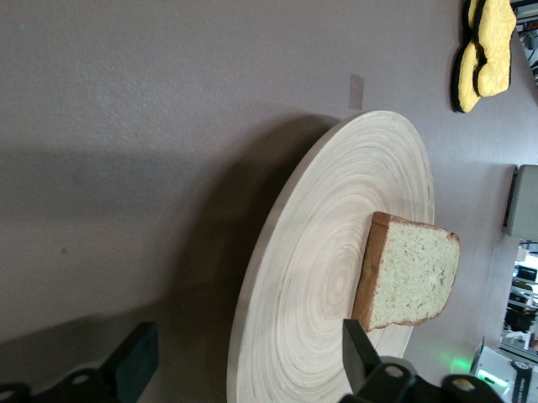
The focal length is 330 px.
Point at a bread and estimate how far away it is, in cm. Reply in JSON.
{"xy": [409, 262], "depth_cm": 33.3}
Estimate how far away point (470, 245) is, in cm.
75.2
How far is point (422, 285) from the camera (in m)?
0.35
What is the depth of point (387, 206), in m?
0.33
